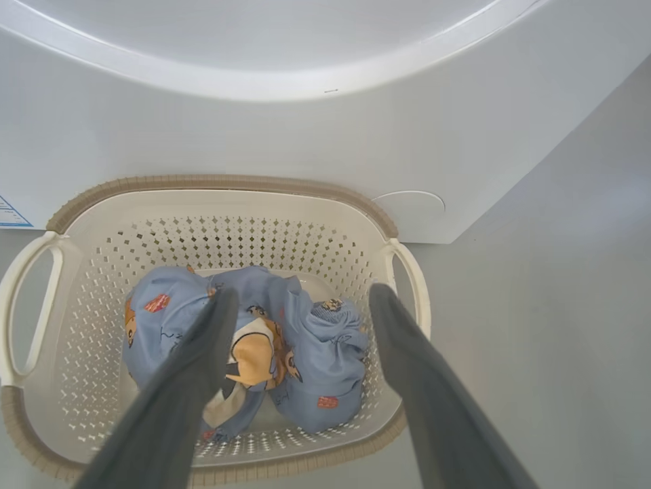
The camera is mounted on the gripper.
Q: What depth does the camera see the spot at pixel (x=378, y=176) at? Roughly is fine. Answer in a sentence.
A: The depth is 31 cm.
Q: At what distance from the camera does the spot at pixel (x=139, y=349) appear? Roughly is fine. Answer in a sentence.
A: The camera is 26 cm from the spot at pixel (x=139, y=349).
Q: How far apart, point to point, are the spot at pixel (x=139, y=349) and the spot at pixel (x=378, y=176)? Roughly is fine. Tell me briefly.
A: Estimated: 25 cm.
